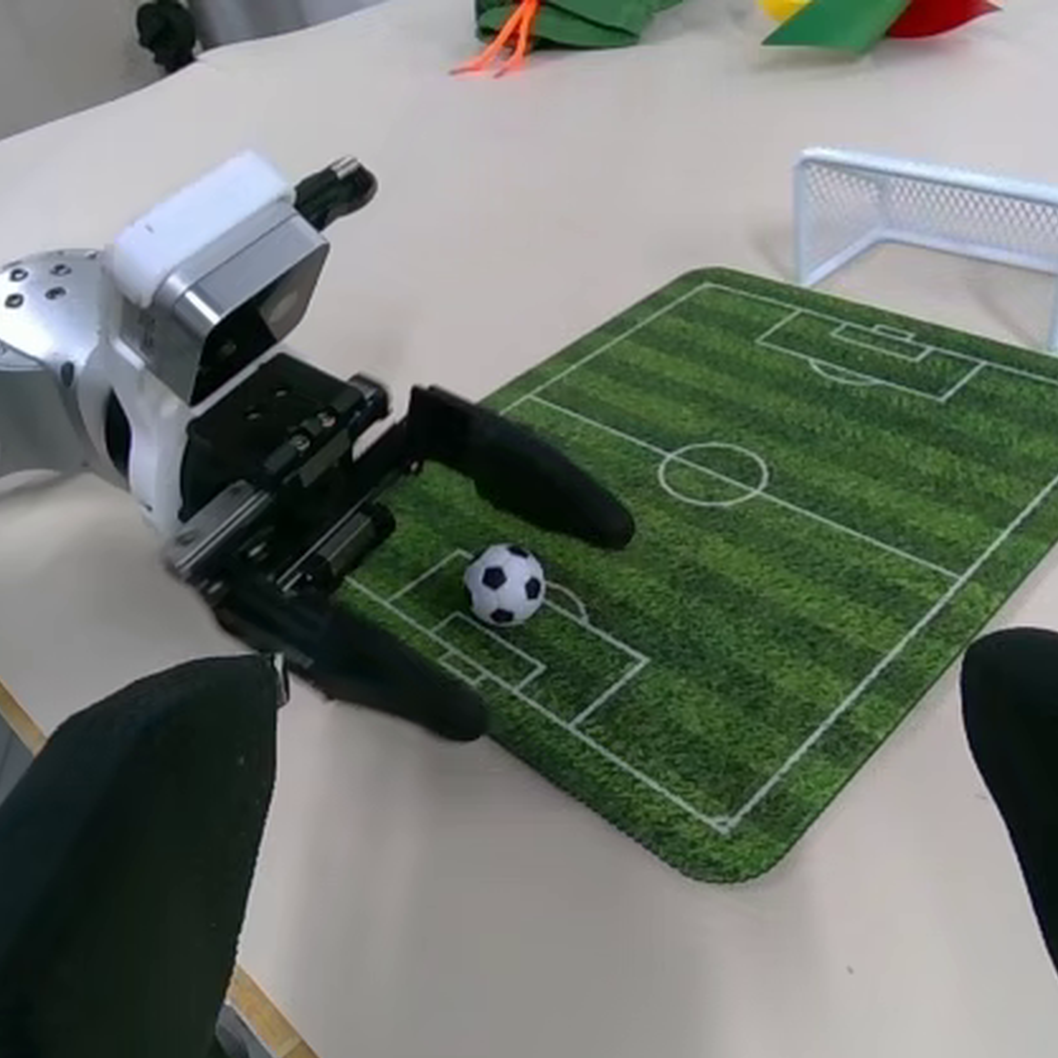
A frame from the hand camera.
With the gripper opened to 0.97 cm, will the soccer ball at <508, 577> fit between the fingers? no
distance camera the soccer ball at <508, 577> roughly 28.0 cm
